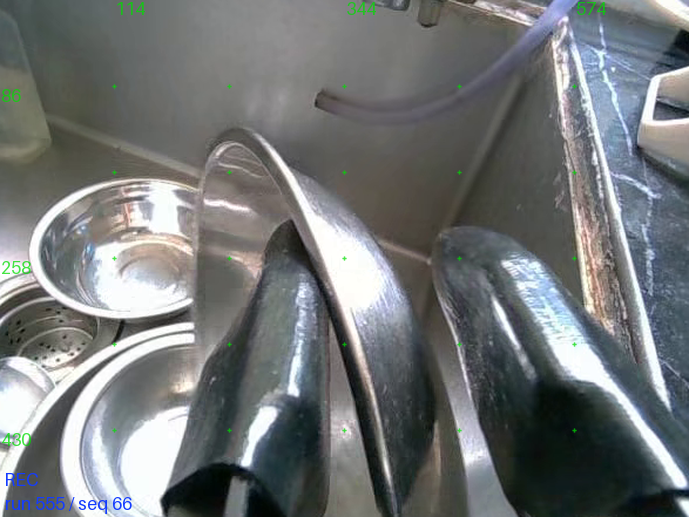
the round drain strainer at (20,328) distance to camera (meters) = 0.33
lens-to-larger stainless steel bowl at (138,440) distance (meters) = 0.27
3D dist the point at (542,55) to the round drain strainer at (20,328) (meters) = 0.39
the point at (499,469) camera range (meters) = 0.07
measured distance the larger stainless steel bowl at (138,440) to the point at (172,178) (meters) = 0.27
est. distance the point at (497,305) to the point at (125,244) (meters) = 0.38
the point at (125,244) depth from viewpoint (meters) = 0.39
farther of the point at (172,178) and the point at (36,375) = point at (172,178)
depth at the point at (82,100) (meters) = 0.45
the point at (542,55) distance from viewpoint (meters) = 0.27
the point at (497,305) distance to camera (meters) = 0.07
